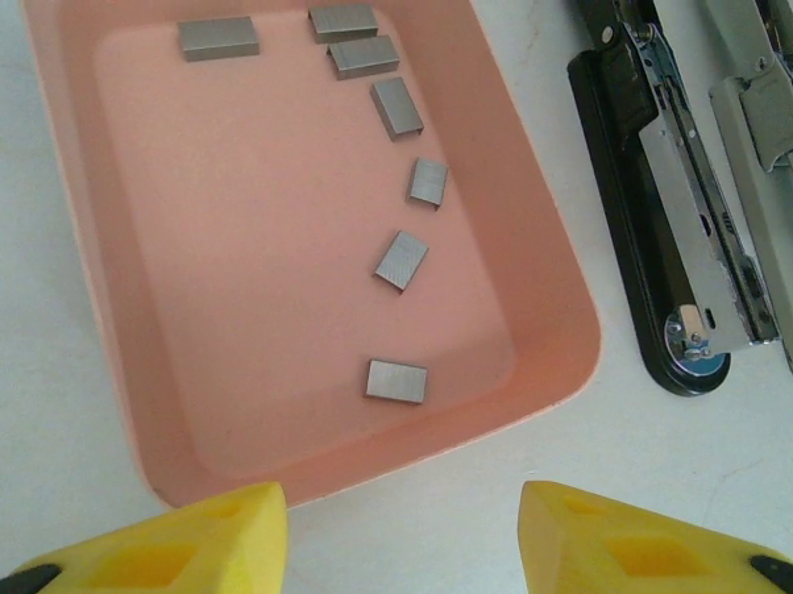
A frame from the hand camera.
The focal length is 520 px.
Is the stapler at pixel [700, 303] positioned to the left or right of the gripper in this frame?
right

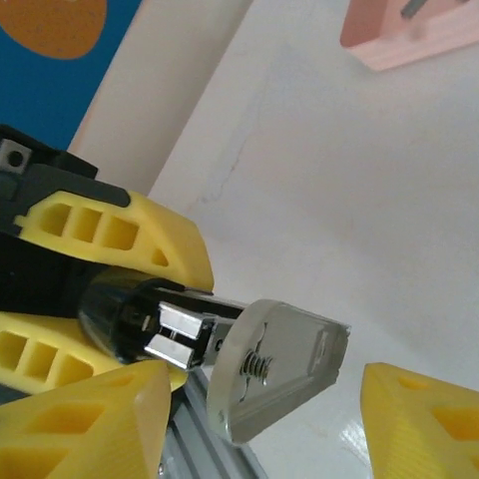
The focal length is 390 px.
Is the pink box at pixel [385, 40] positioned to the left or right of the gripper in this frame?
right

